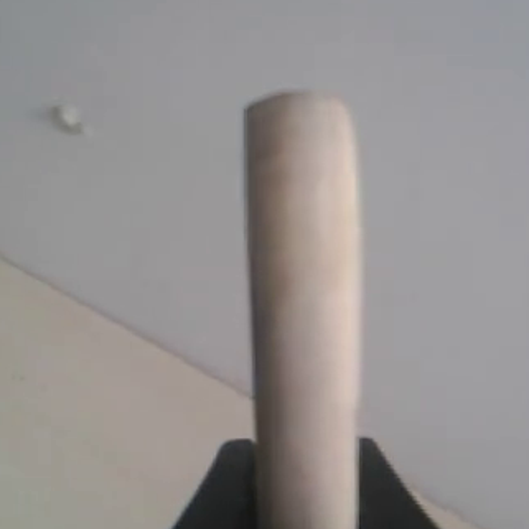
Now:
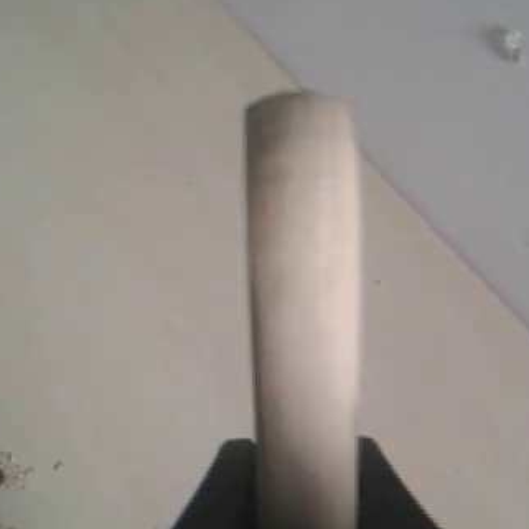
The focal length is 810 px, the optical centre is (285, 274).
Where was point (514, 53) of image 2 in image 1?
[76, 127]
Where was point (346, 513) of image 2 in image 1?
moved
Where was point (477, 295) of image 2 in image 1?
[137, 355]
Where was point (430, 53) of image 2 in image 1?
[5, 141]
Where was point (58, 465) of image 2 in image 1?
out of view
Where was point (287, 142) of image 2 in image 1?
moved
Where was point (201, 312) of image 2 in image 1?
out of view
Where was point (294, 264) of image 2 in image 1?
moved
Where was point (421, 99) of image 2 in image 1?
[15, 186]
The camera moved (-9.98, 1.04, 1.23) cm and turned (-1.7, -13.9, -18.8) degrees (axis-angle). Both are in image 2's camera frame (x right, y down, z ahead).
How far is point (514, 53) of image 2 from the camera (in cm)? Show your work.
Match in image 1: (76, 127)
Lens distortion: small
With the camera's turn undone = (76, 127) rotated by (1.7, 13.9, 18.8) degrees = (334, 79)
Disparity in x = 334 - 514 = -180 px
Pixels from centre = 334 - 285 = 49 px
Depth = (focal length * move right - pixels from centre * move ahead) / disparity = (810 * (-9.98) - 49 * 1.23) / (-180) = (-8083.8 - 60.27) / (-180) = -8144.07 / (-180) = 45.2 cm
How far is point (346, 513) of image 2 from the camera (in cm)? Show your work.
Match in image 1: it moved, so can't triangulate
Depth: about 8.7 cm
